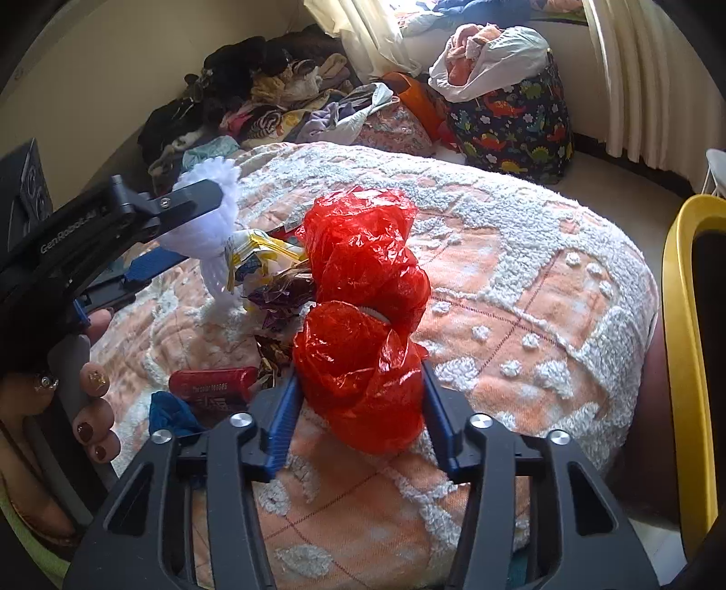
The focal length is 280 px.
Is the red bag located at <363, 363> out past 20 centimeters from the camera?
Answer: No.
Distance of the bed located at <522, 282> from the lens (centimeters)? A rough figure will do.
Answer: About 15 centimeters.
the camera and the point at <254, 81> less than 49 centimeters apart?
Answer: No.
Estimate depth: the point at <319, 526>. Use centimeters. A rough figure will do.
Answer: About 10 centimeters.
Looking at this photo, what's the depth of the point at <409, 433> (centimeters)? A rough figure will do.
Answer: About 10 centimeters.
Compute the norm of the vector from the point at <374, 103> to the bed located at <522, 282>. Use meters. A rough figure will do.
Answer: About 1.25 meters.
